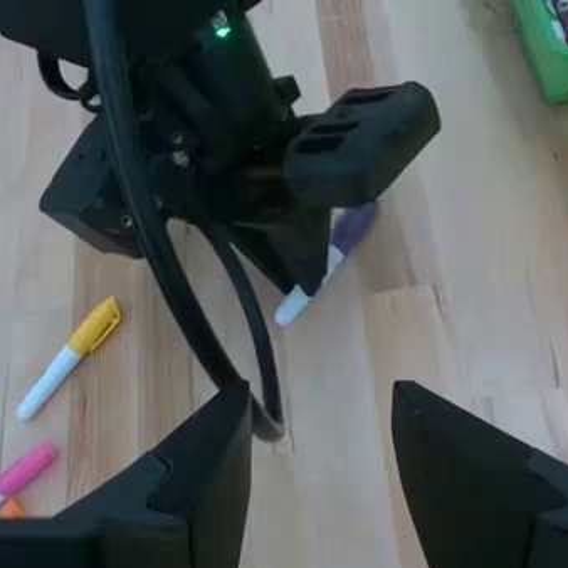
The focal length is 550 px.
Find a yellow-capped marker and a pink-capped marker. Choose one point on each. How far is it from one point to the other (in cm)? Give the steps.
Yellow-capped marker: at (96, 326), depth ~ 32.0 cm
Pink-capped marker: at (26, 469), depth ~ 29.9 cm
Difference across the image ~ 8.5 cm
Depth difference = 32.0 - 29.9 = 2.1 cm
Total distance = sqrt(difference across the image**2 + depth difference**2) = sqrt(8.5**2 + 2.1**2) = 8.8 cm
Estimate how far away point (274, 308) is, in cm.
30.5
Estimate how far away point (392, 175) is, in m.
0.193
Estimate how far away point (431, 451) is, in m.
0.084
